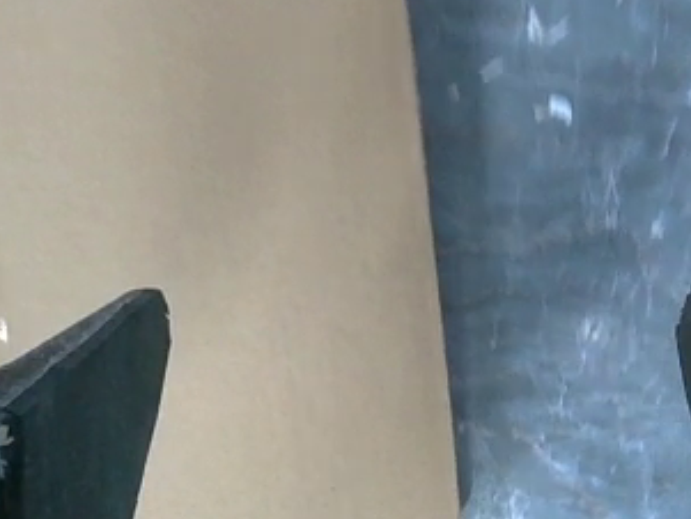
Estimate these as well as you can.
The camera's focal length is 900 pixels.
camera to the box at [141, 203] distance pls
The box at [141, 203] sits about 23.2cm away.

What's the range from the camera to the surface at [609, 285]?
Close to 26.4cm.

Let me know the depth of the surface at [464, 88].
Roughly 26.4cm.

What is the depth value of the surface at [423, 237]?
It's about 23.5cm away.

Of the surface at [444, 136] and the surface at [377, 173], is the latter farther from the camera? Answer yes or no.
no

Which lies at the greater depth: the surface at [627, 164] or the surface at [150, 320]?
It's the surface at [627, 164].

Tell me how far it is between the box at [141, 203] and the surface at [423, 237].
About 7.2cm.

